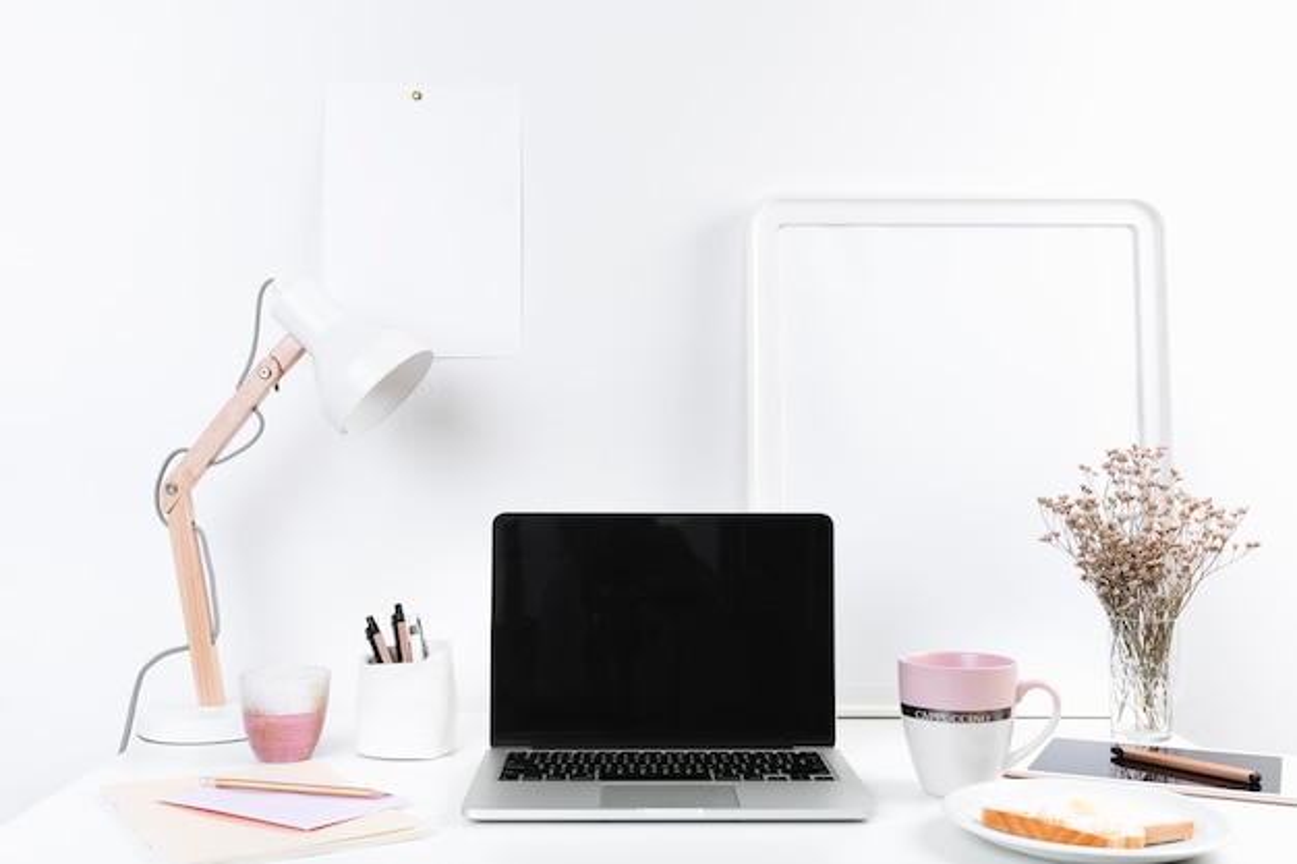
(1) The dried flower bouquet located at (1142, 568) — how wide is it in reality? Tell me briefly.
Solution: Somewhere near 0.6 feet.
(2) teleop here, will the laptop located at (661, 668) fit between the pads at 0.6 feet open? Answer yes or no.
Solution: no
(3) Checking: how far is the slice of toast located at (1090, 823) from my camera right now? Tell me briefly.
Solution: Somewhere near 4.4 feet.
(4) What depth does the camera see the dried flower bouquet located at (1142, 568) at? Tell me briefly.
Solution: 5.2 feet from the camera.
